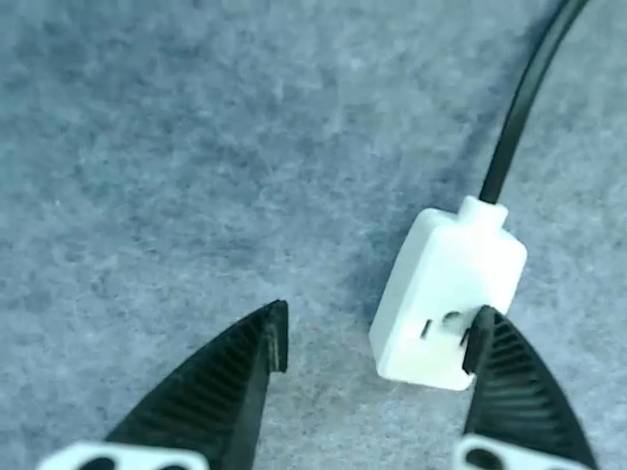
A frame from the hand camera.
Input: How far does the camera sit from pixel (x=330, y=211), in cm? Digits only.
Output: 12.9
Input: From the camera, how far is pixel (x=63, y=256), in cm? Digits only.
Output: 13.7
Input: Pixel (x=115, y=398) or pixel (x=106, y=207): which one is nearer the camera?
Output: pixel (x=106, y=207)
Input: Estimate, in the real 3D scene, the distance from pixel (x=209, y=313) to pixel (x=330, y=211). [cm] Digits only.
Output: 5.3
